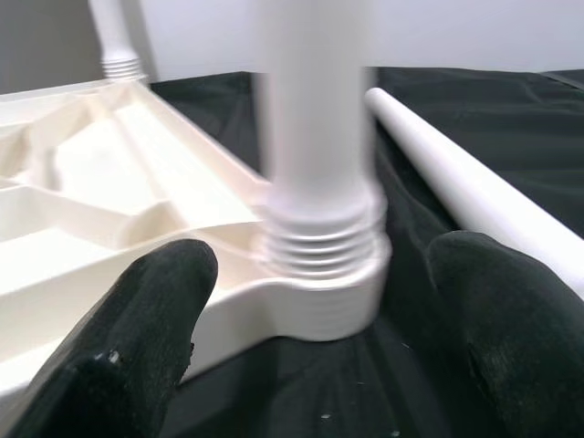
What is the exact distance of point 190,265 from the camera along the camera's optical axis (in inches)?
3.31

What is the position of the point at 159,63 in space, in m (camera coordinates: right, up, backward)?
(-0.170, 0.196, -0.475)

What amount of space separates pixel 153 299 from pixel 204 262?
2.3 cm

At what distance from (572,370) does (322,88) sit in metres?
0.08

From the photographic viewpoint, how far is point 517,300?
68 mm

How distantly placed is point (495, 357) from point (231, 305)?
0.08 meters

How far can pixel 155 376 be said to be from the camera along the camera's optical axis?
6.4 centimetres

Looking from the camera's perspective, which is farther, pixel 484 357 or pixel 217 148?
pixel 217 148

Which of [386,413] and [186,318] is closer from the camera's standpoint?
[186,318]

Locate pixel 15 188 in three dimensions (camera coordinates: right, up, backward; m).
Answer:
(-0.154, 0.015, -0.205)

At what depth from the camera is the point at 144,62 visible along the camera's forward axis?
1.561 ft

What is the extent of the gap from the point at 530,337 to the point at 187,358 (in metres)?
0.06

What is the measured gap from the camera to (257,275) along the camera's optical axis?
0.445 ft

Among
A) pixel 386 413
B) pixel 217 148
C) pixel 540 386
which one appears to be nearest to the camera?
pixel 540 386

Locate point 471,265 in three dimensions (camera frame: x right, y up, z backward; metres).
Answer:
(0.040, -0.011, -0.082)

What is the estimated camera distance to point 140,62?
18.76 inches

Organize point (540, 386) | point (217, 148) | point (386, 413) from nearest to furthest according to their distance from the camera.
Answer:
point (540, 386), point (386, 413), point (217, 148)

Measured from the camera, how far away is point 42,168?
0.839ft

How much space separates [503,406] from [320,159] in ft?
0.24

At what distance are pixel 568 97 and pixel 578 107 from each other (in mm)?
48

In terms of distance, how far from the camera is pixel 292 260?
12.5cm

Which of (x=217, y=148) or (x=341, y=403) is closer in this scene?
(x=341, y=403)

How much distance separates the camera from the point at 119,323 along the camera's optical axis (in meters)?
0.06
